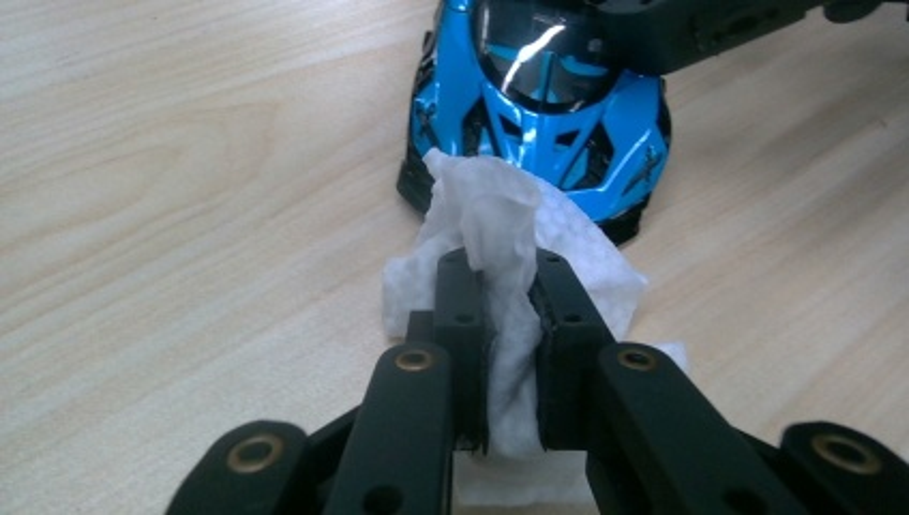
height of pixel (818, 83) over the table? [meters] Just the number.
0.000
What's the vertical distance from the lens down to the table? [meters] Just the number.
0.115
